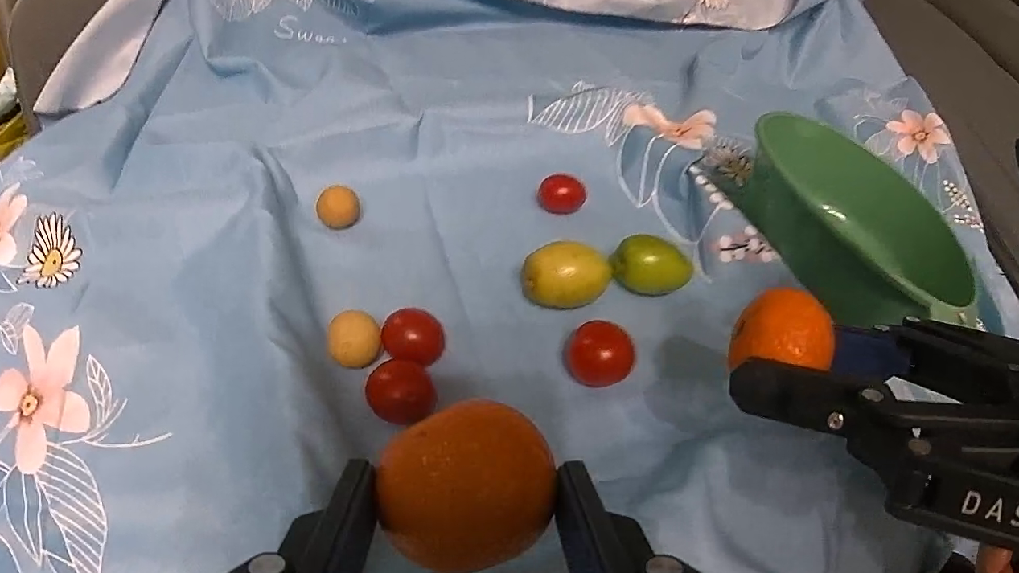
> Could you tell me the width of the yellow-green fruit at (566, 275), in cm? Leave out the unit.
4.7
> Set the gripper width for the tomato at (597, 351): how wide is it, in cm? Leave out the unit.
3.2
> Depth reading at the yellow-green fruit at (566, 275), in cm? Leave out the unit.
23.8
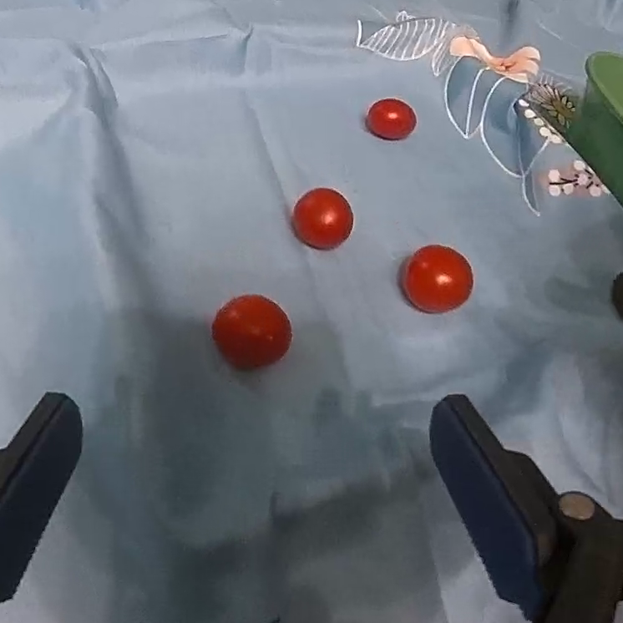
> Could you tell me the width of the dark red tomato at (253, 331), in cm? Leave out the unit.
2.8
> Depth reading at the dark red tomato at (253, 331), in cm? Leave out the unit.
18.8
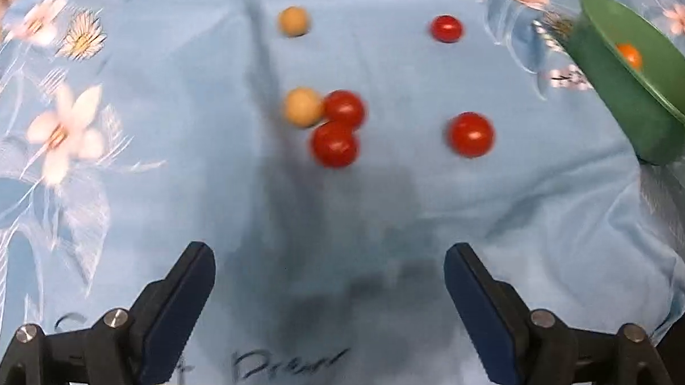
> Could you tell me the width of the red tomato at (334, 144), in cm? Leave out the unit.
2.7
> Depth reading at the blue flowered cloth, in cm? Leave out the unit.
21.6
